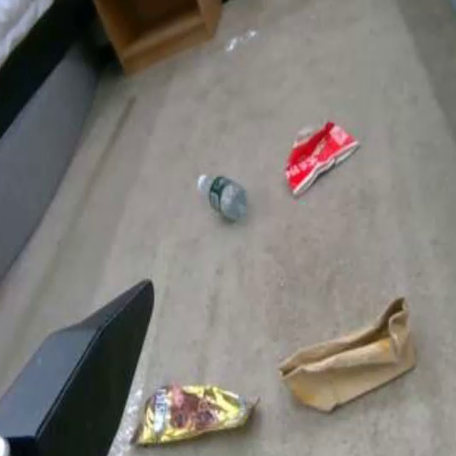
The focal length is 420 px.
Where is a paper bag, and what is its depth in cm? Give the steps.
Location: (350, 356)
Opposite edges: (292, 394), (409, 331)
Span in pixels = sqrt((409 - 292)^2 + (394 - 331)^2) = 133 px
Actual span: about 16.8 cm
Distance = focal length * actual span / span in pixels = 420 * 16.8 / 133 = 53.1 cm
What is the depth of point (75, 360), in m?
0.086
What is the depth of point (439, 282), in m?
0.630
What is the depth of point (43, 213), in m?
1.232
